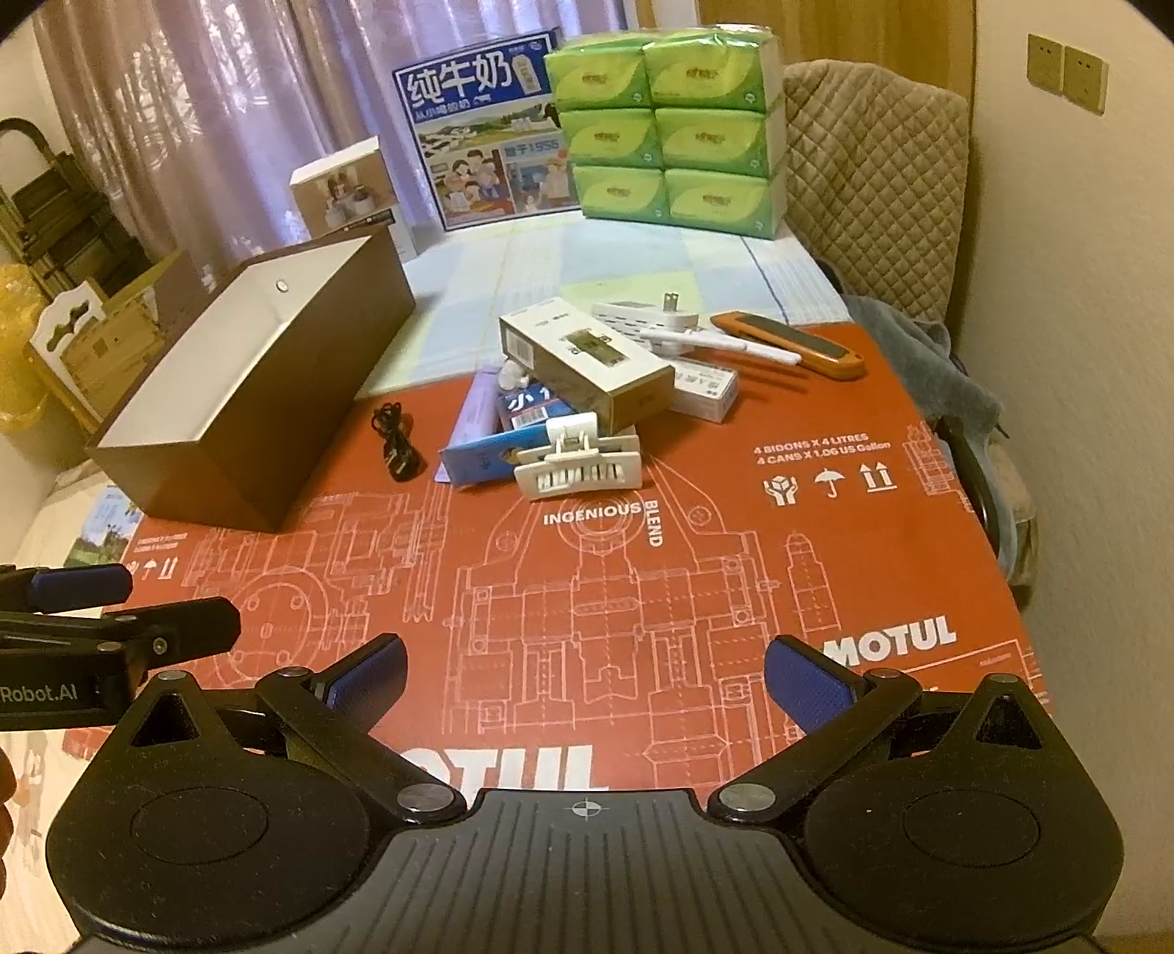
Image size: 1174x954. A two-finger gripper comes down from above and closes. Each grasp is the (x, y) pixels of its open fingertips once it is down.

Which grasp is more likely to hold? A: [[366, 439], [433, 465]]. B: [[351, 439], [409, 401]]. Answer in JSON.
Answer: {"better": "A", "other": "off_balance"}

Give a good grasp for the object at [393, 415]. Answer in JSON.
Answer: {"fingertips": [[365, 466], [428, 426]]}

